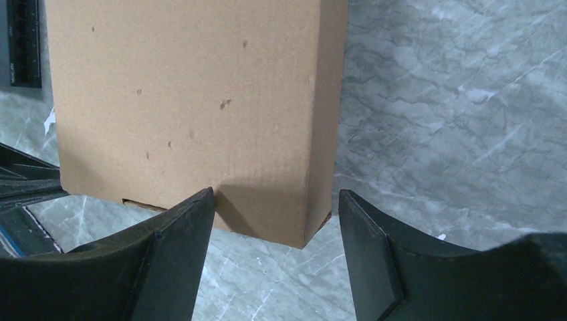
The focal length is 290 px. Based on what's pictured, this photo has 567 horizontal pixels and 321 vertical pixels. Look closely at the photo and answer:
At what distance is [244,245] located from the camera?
0.739 feet

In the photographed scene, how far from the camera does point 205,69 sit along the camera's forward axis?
14.2 cm

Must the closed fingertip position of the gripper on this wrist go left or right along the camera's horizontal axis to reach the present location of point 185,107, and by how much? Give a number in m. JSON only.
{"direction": "left", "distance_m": 0.048}

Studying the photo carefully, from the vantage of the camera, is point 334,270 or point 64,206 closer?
point 334,270

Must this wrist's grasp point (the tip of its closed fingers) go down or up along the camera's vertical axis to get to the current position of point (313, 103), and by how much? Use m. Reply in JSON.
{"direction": "up", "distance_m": 0.042}

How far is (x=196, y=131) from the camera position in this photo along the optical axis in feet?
0.491

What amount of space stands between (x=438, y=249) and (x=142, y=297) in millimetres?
75

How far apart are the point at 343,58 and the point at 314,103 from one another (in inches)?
2.45

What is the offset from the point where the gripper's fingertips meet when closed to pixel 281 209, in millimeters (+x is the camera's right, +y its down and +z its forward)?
(2, 5, -11)

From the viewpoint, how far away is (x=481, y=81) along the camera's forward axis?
0.497ft

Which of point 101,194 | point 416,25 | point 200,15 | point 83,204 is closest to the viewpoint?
point 200,15

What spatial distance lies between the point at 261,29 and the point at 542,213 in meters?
0.169

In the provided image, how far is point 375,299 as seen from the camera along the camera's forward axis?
0.088 meters

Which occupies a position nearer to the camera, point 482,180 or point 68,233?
point 482,180

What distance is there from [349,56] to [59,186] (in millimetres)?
232

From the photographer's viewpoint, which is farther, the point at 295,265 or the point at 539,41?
the point at 295,265

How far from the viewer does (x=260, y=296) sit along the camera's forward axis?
8.91 inches

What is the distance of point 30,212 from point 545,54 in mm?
488

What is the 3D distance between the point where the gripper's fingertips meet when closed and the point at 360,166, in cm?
6.2

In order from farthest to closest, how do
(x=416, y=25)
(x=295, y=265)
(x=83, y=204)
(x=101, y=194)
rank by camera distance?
(x=83, y=204)
(x=295, y=265)
(x=101, y=194)
(x=416, y=25)

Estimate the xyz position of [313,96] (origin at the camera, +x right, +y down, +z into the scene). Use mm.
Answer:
(11, -27, 124)

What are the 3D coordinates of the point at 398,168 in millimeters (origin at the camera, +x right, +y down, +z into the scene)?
(66, 5, 174)

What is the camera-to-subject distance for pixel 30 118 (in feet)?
1.025

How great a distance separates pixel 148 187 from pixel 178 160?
30mm

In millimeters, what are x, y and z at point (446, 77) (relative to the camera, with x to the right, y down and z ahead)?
(86, -45, 157)

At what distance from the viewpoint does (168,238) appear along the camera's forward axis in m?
0.090

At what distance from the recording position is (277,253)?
215 mm
